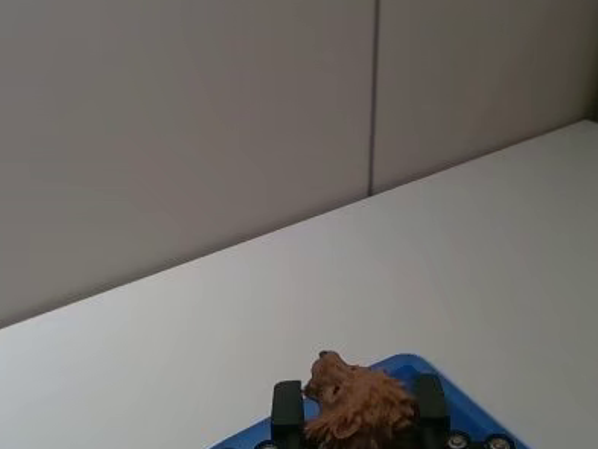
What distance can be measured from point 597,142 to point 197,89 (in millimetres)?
582

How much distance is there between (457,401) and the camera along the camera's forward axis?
1.069 feet

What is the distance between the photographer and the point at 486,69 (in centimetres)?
71.0

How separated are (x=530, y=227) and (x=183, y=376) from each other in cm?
38.4

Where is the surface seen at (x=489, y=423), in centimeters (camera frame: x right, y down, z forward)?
(9.9, 10.4, 31.1)

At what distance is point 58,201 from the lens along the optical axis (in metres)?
0.48

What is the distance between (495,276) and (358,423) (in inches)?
16.32

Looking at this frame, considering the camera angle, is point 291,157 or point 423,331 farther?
point 291,157

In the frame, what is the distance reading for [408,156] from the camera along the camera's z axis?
700mm

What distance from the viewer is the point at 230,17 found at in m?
0.50

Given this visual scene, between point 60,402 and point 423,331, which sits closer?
point 60,402

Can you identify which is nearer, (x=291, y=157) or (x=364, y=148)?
(x=291, y=157)

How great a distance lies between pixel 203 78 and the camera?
1.661 feet

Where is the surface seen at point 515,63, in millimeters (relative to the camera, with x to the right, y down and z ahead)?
(272, -203, 736)

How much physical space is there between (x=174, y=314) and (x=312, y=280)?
4.83 inches

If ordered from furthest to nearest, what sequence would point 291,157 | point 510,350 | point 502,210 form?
point 502,210, point 291,157, point 510,350

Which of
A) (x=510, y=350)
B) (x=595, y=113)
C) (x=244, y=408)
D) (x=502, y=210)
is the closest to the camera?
(x=244, y=408)

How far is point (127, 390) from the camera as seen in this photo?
1.410 feet

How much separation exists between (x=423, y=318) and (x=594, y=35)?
0.56 metres

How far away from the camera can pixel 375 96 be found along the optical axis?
628mm

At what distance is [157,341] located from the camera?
18.55 inches

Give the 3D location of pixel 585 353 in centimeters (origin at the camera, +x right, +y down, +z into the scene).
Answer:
(22.3, 10.1, 46.0)

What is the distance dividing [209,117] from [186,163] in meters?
0.04
